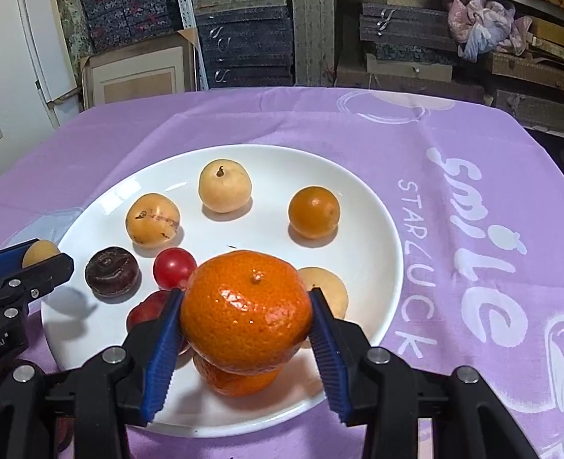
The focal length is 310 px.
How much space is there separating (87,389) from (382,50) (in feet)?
4.117

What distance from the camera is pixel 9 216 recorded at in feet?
1.027

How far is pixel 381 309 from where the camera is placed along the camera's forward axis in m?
0.164

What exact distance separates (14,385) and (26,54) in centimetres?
158.7

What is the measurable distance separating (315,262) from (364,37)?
3.609ft

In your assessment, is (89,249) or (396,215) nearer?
(89,249)

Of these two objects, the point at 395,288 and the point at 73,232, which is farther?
the point at 73,232

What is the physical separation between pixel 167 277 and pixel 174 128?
322mm

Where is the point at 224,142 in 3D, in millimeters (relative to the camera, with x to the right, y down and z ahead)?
(-73, -113, 389)

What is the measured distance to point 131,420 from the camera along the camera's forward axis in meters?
0.059

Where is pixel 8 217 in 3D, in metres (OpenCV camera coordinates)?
(-0.380, -0.014, 0.312)

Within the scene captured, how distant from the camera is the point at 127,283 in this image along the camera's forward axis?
0.197 meters

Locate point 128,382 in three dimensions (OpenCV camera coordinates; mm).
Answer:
(-38, 39, 65)

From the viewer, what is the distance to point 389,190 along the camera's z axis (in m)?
0.294

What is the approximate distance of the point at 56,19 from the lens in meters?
0.944

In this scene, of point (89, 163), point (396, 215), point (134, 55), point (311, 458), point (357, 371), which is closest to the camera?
point (357, 371)

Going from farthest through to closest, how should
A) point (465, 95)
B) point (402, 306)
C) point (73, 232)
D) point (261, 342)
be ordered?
point (465, 95), point (73, 232), point (402, 306), point (261, 342)

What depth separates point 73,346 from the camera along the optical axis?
0.154 metres

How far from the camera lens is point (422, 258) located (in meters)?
0.227

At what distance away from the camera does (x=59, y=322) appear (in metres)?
0.161

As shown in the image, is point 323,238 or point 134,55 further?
point 134,55

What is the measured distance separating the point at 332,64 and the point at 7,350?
51.35 inches

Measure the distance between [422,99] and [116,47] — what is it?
1461 mm
